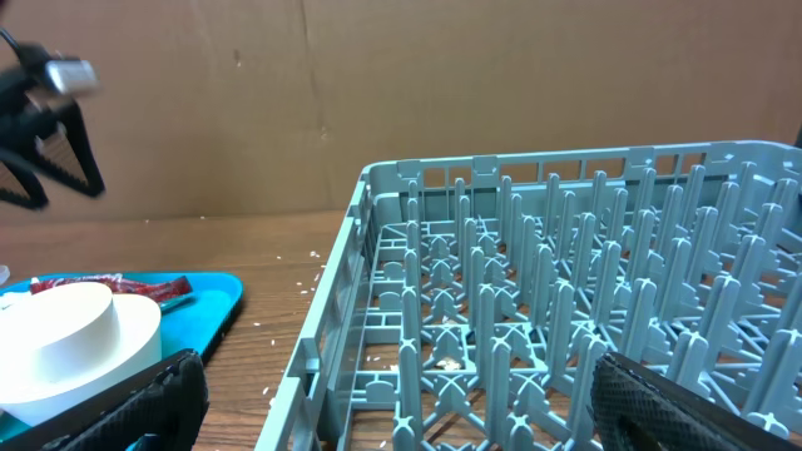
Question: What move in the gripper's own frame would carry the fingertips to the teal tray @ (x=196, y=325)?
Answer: 20.3cm left, then 18.9cm down, then 25.2cm forward.

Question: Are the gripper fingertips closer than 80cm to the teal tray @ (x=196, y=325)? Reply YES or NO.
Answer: YES.

